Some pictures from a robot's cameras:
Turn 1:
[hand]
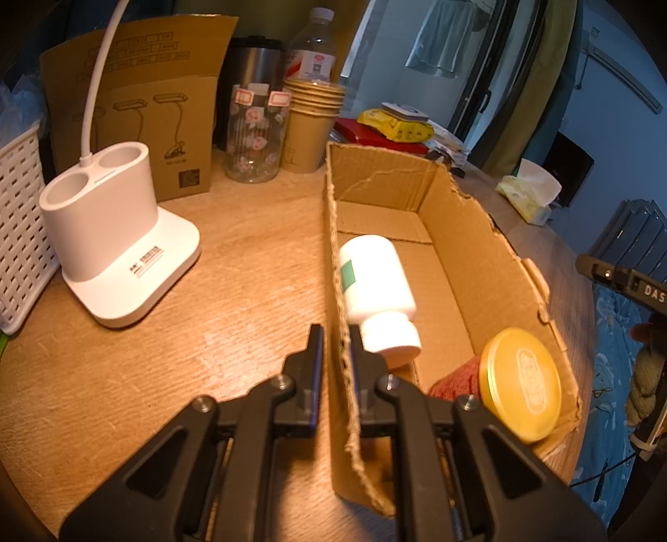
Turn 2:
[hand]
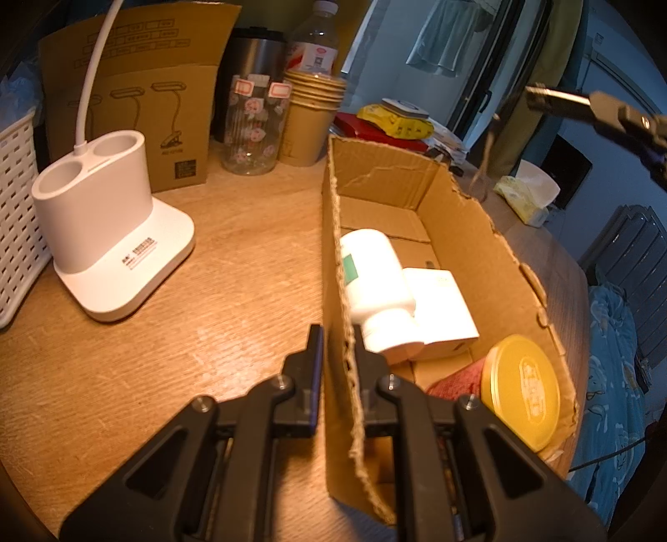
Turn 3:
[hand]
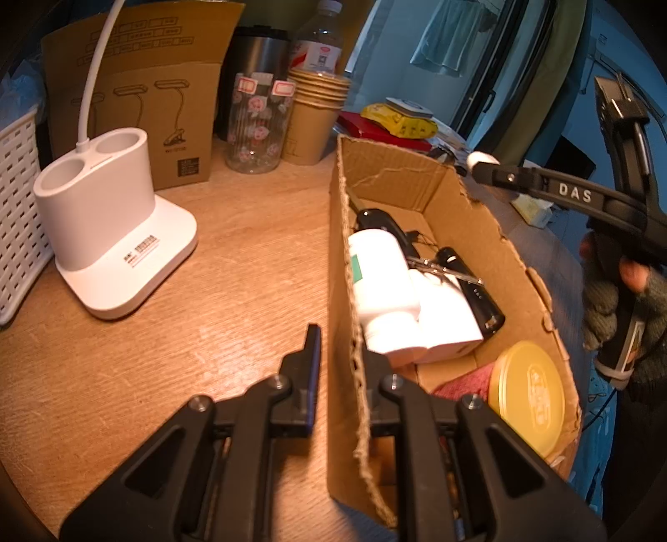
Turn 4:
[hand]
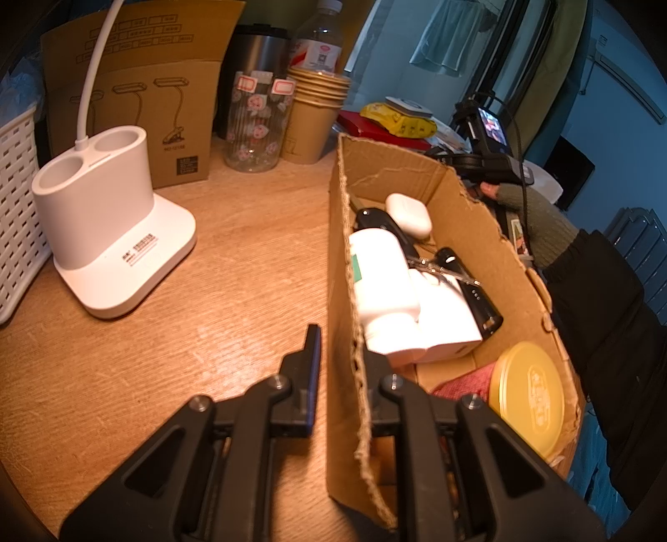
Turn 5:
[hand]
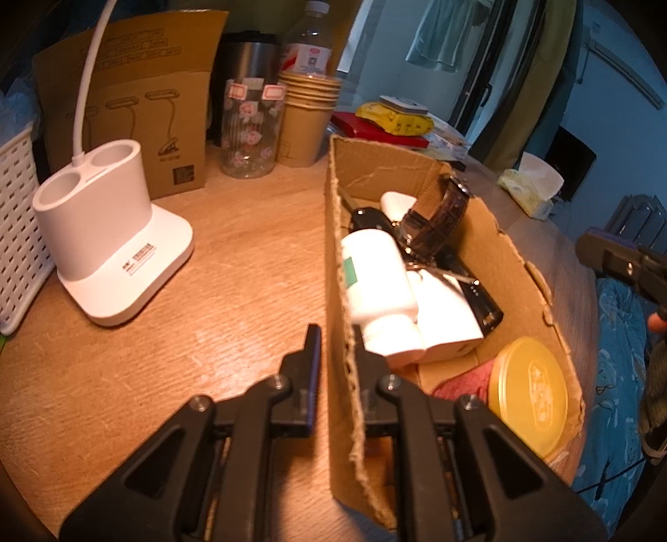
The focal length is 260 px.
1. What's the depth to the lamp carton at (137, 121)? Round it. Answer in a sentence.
The depth of the lamp carton at (137, 121) is 14 cm.
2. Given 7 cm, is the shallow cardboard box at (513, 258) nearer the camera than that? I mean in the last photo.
nope
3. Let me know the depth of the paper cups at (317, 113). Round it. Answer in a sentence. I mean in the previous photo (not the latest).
Looking through the camera, the paper cups at (317, 113) are about 24 cm away.
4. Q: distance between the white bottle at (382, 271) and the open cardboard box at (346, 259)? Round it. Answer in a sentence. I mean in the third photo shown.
Going straight from the white bottle at (382, 271) to the open cardboard box at (346, 259) covers 3 cm.
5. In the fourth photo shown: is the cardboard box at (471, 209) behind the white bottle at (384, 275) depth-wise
yep
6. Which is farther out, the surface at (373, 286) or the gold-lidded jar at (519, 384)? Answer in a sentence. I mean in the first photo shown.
Of the surface at (373, 286) and the gold-lidded jar at (519, 384), the more distant from the viewpoint is the surface at (373, 286).
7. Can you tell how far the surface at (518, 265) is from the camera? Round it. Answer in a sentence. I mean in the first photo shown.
Relative to the camera, the surface at (518, 265) sits at a depth of 14 cm.
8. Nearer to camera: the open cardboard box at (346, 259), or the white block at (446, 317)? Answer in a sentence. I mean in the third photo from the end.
Of the open cardboard box at (346, 259) and the white block at (446, 317), the one in front from the camera's view is the open cardboard box.
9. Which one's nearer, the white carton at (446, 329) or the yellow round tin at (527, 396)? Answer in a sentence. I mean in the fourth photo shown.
Comparing the white carton at (446, 329) with the yellow round tin at (527, 396), the nearer to the camera is the yellow round tin.
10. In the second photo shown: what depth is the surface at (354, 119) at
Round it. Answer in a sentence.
Seen from the camera, the surface at (354, 119) lies at a depth of 39 cm.
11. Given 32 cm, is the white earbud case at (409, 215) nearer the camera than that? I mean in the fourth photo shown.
yep
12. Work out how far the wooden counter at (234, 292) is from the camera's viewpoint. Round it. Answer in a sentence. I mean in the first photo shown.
Measured from the camera, the wooden counter at (234, 292) is 16 cm away.
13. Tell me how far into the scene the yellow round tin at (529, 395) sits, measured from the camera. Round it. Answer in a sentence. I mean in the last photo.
The distance between the lens and the yellow round tin at (529, 395) is 7 cm.
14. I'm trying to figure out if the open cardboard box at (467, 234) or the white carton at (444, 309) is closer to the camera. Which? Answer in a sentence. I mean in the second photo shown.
Checking the open cardboard box at (467, 234) against the white carton at (444, 309), the one with less depth is the white carton.
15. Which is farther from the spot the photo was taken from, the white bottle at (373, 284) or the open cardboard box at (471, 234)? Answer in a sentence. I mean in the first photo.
Measured from the camera, the farther of the white bottle at (373, 284) and the open cardboard box at (471, 234) is the open cardboard box.
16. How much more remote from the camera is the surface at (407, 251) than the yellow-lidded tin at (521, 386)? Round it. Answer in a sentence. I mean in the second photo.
Along the optical axis, the surface at (407, 251) lies beyond the yellow-lidded tin at (521, 386) by 15 cm.
